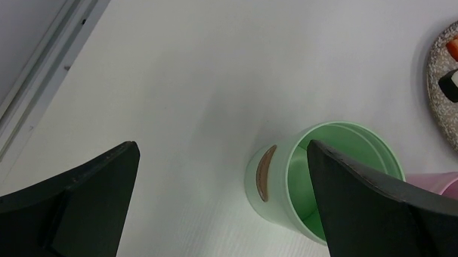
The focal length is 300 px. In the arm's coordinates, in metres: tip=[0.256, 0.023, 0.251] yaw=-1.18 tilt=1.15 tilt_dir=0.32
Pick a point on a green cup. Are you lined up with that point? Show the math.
Green cup: at (279, 189)
Spot straight below the gripper: (195, 176)
Offset right in the image ≈ 0.064 m
Offset up in the image ≈ -0.019 m
Image right, in the arm's axes = (cos(yaw), sin(yaw)) = (cos(-1.18), sin(-1.18)) = (0.381, -0.925)
Image up, in the arm's axes = (-sin(yaw), cos(yaw)) = (0.925, 0.381)
Move = offset right × image right + offset up × image up = 0.064 × (0.381, -0.925) + (-0.019) × (0.925, 0.381) = (0.007, -0.066) m
New position = tip + move = (0.256, 0.023) + (0.007, -0.066) = (0.263, -0.043) m
Length of the move = √(0.007² + (-0.066)²) = 0.066 m
Lined up (within 0.02 m)? 0.066 ≥ 0.02, so no
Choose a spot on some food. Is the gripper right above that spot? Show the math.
Food: at (445, 82)
Spot straight below the gripper: (195, 176)
Offset right in the image ≈ 0.367 m
Offset up in the image ≈ 0.137 m
Image right, in the arm's axes = (cos(yaw), sin(yaw)) = (cos(-1.18), sin(-1.18)) = (0.381, -0.925)
Image up, in the arm's axes = (-sin(yaw), cos(yaw)) = (0.925, 0.381)
Move = offset right × image right + offset up × image up = 0.367 × (0.381, -0.925) + 0.137 × (0.925, 0.381) = (0.267, -0.287) m
New position = tip + move = (0.256, 0.023) + (0.267, -0.287) = (0.523, -0.264) m
Length of the move = √(0.267² + (-0.287)²) = 0.392 m
Lined up (within 0.02 m)? 0.392 ≥ 0.02, so no
